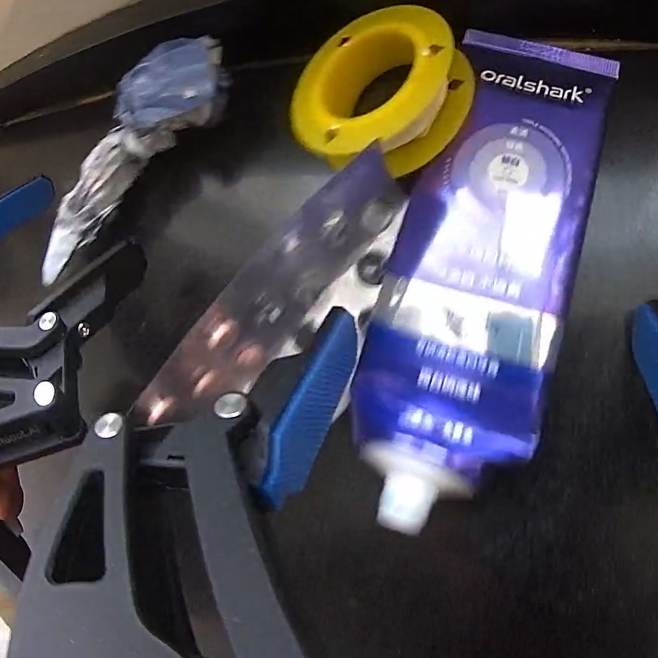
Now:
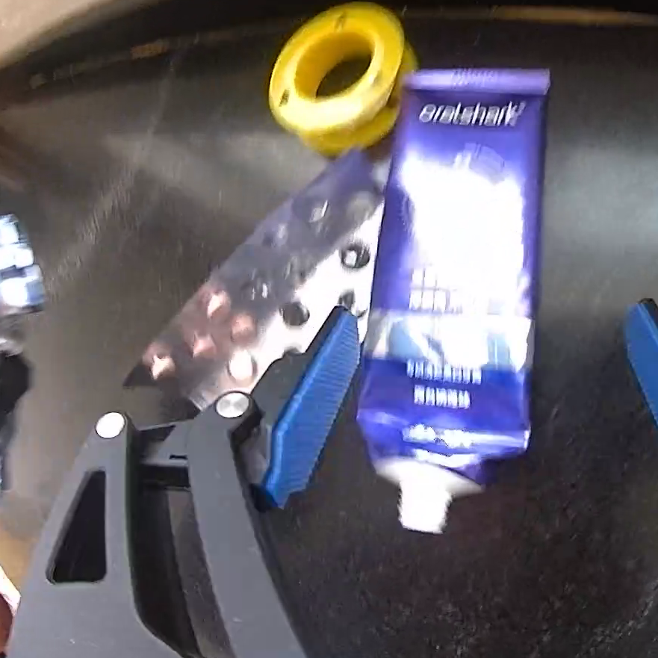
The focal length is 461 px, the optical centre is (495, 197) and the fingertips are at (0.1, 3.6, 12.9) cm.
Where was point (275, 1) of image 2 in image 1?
[262, 37]
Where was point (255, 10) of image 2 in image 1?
[244, 45]
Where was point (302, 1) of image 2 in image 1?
[299, 30]
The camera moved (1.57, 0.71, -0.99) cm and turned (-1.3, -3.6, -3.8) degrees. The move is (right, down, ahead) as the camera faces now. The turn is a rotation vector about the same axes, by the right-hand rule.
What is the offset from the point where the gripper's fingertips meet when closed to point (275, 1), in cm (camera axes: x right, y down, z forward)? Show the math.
In image 1: (262, 37)
Lens distortion: too large to triangulate
Estimated depth ~ 16.9 cm
Right of the camera ~ -9.5 cm
Down from the camera ~ -8.4 cm
From the fingertips = (right, down, depth) - fingertips = (-9.5, -8.4, 16.9) - (0.1, 3.6, 12.9) = (-9.6, -12.0, 4.0) cm
Between the fingers? no
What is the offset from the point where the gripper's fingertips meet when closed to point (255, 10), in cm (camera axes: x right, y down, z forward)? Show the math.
In image 1: (244, 45)
Lens distortion: too large to triangulate
Estimated depth ~ 17.4 cm
Right of the camera ~ -10.8 cm
Down from the camera ~ -8.4 cm
From the fingertips = (right, down, depth) - fingertips = (-10.8, -8.4, 17.4) - (0.1, 3.6, 12.9) = (-10.9, -12.0, 4.5) cm
Between the fingers? no
